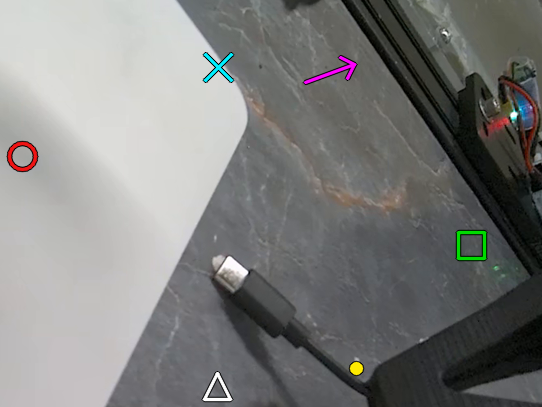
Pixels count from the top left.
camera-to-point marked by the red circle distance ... 98 millimetres
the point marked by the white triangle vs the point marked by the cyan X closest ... the point marked by the white triangle
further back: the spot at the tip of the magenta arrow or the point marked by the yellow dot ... the spot at the tip of the magenta arrow
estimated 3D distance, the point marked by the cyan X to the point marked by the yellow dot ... 101 millimetres
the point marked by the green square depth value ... 328 millimetres
